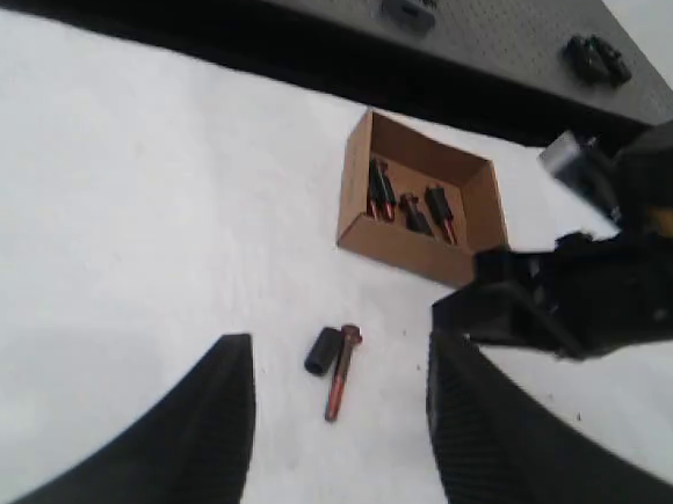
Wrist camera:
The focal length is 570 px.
Prompt: Estimate the true distance between the surface at 440,61 and the cardboard box located at 409,248.
1) 8.2 cm
2) 15.9 cm
3) 59.6 cm
4) 30.8 cm
Response: 4)

Prompt: Find the depth of the cardboard box located at 409,248.
1) 48.9 cm
2) 94.9 cm
Response: 1)

Prompt: How far is the surface at 313,483 from where the picture was taken?
1) 14.8 cm
2) 36.9 cm
3) 58.3 cm
4) 23.4 cm
Response: 2)

Prompt: Judging by depth only, is the surface at 62,81 nearer to the viewer than the surface at 55,436?
1) No
2) Yes
Response: 1)

Prompt: Ranking the surface at 37,289 and the surface at 550,179 by distance from the camera, which comes out farther?
1) the surface at 550,179
2) the surface at 37,289
Response: 1)

Prompt: What is the true 3D distance from the surface at 472,43 to the surface at 37,289?
1) 93.4 cm
2) 60.2 cm
3) 224.7 cm
4) 144.8 cm
Response: 2)

Prompt: For this image, determine the depth of the surface at 472,43.
1) 73.8 cm
2) 267.2 cm
3) 140.4 cm
4) 38.8 cm
Response: 1)

Prompt: Let me check the distance from the surface at 62,81 to the surface at 313,483.
1) 22.9 cm
2) 36.8 cm
Response: 2)

